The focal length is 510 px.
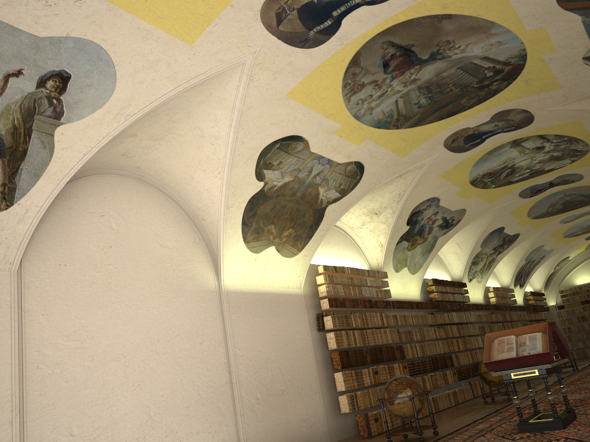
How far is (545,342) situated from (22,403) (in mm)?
9171

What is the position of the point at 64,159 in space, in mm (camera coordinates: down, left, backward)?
(-1203, 3879, -8588)

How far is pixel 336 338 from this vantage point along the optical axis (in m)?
14.2

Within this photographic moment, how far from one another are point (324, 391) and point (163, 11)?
409 inches

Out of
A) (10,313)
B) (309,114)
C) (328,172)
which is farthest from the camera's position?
(328,172)

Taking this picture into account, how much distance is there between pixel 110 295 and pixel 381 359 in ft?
29.3

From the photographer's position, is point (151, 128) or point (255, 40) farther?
point (151, 128)

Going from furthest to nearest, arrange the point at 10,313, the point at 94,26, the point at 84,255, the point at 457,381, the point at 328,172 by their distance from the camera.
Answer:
the point at 457,381 > the point at 328,172 > the point at 84,255 > the point at 10,313 > the point at 94,26

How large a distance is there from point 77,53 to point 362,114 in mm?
6438

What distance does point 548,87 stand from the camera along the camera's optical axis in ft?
39.6

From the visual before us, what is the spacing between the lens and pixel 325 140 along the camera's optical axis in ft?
40.0

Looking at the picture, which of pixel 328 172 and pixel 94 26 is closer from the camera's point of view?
pixel 94 26

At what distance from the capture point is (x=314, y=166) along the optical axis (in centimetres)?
1276

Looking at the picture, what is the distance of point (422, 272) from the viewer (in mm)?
20704

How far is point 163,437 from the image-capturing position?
31.9 ft

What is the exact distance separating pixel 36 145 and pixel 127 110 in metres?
1.57

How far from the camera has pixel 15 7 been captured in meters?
6.74

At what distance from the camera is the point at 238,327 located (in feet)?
39.7

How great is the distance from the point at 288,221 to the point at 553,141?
29.1ft

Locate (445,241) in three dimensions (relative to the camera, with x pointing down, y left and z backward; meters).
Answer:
(0.42, -6.17, -20.98)

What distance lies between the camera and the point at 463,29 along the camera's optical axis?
376 inches

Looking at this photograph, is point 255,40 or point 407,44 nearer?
point 255,40

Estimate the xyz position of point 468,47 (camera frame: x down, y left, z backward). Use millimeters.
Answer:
(-3673, -3469, -10201)
